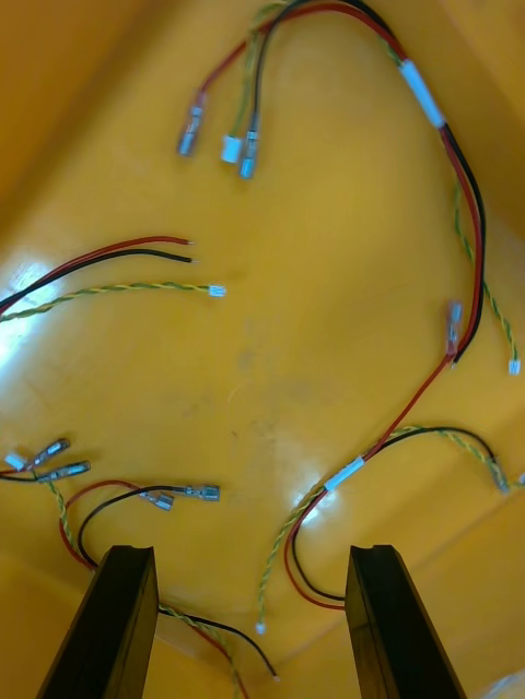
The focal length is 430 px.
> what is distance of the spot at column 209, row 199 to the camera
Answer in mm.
About 161 mm
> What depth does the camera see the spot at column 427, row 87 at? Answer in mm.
About 151 mm
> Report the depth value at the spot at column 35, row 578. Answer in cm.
About 22.3 cm
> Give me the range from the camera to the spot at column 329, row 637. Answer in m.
About 0.251 m
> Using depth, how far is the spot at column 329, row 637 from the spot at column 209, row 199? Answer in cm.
About 25.0 cm
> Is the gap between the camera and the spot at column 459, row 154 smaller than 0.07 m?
Nope
